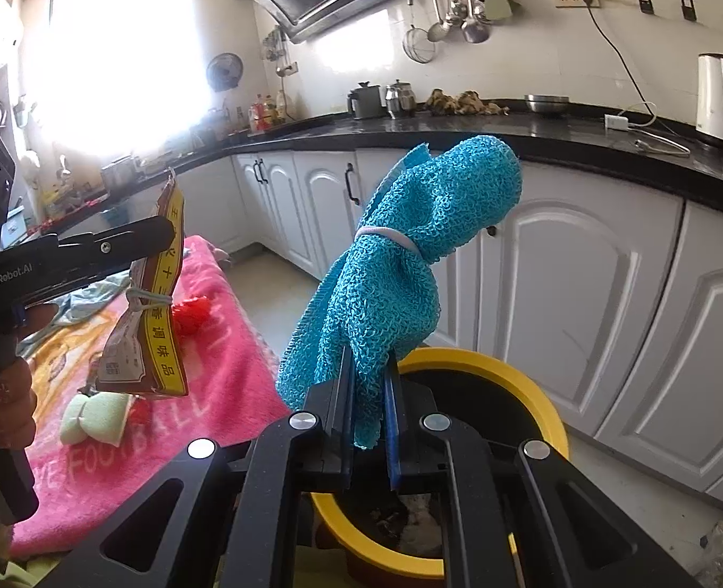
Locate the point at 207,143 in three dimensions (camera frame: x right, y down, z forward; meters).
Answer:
(-1.115, -1.064, 1.977)

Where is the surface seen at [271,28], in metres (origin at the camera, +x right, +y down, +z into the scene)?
(-0.679, -1.926, 1.732)

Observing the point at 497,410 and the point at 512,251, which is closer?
the point at 497,410

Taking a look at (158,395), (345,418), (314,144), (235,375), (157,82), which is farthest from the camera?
(157,82)

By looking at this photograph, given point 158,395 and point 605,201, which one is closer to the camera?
point 158,395

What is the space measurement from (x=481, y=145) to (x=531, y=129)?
0.51m

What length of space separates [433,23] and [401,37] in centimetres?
19.2

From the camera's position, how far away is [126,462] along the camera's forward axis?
26.1 centimetres

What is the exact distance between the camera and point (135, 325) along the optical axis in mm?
132

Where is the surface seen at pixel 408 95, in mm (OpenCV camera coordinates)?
(162, -697, 991)

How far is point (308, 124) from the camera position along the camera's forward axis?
4.691ft

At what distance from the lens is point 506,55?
0.81 m

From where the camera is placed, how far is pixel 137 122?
163.1 cm

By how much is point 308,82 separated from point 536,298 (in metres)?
1.89

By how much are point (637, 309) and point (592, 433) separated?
1.216 ft

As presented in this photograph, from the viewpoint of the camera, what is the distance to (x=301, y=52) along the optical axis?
5.339ft

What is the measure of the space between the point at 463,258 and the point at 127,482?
0.74m

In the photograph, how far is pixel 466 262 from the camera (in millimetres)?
716

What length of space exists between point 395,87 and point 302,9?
3.080 feet

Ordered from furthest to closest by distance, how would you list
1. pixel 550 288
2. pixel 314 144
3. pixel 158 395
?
pixel 314 144 → pixel 550 288 → pixel 158 395

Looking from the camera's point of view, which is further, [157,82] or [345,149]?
[157,82]

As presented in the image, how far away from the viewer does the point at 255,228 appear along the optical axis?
1938mm

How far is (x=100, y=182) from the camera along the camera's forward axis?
1.59 meters
